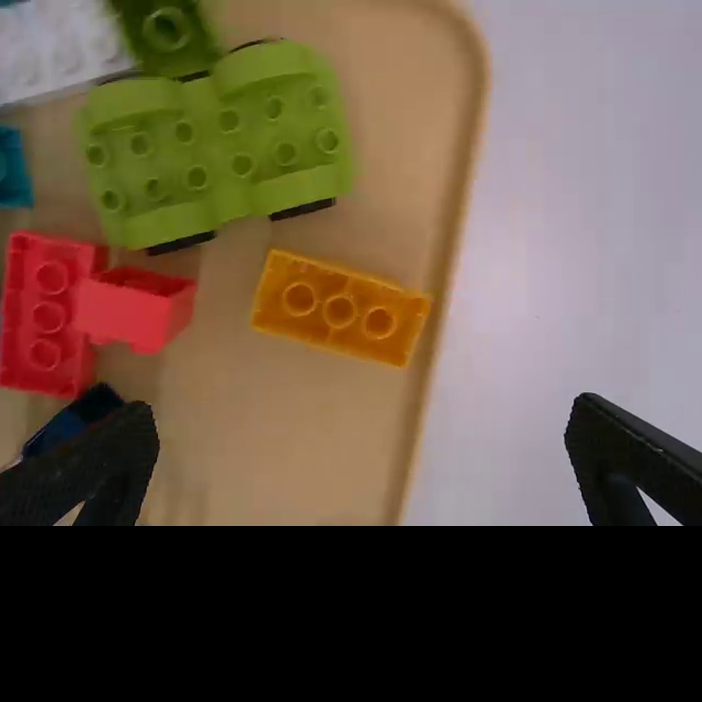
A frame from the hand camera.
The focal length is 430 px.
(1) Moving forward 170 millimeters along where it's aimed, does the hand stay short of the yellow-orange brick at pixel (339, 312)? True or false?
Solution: False.
